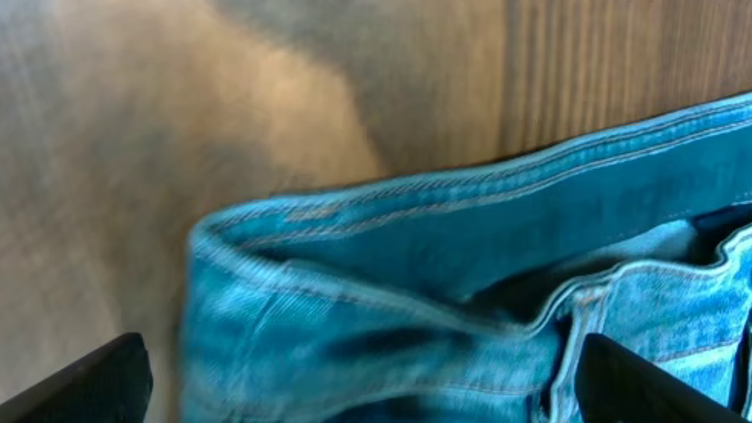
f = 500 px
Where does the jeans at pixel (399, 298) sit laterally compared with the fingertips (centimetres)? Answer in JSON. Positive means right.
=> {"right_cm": 1}
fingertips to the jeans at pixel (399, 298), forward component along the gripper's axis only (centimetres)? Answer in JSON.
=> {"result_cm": 3}
